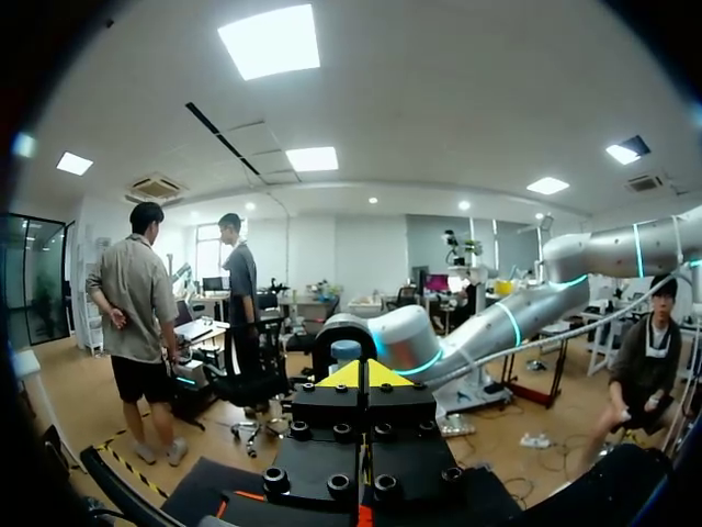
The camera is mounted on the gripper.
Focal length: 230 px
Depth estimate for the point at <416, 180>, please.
Depth: 348.7 centimeters.
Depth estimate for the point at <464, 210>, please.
Depth: 462.2 centimeters.
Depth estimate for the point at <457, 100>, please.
Depth: 147.7 centimeters.
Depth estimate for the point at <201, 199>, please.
Depth: 325.8 centimeters.
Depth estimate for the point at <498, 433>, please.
Depth: 122.7 centimeters.
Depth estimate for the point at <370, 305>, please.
Depth: 332.8 centimeters.
